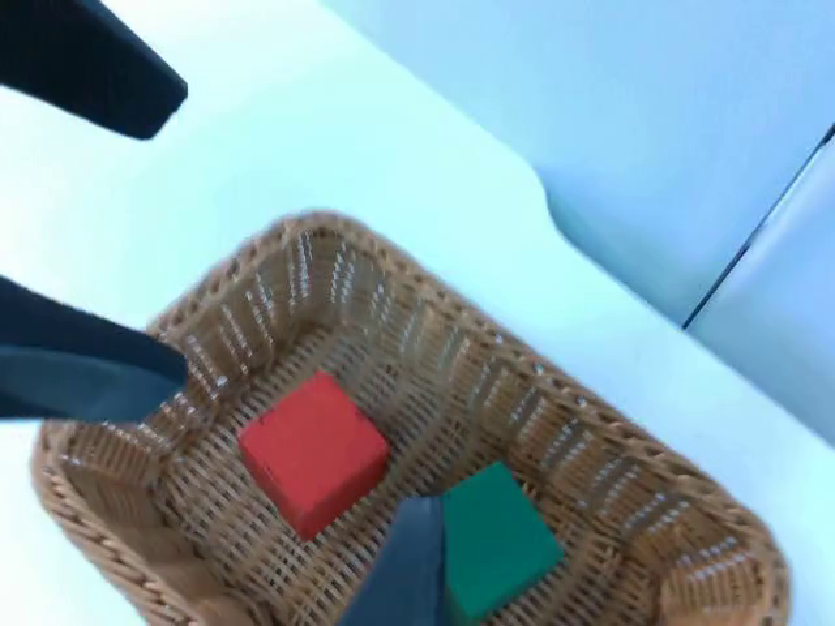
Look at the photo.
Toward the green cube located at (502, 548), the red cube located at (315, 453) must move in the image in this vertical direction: down.
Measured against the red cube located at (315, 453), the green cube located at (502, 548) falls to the right in the image.
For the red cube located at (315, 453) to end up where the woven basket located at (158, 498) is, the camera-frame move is 79 millimetres to the left, 27 millimetres down and 35 millimetres forward.
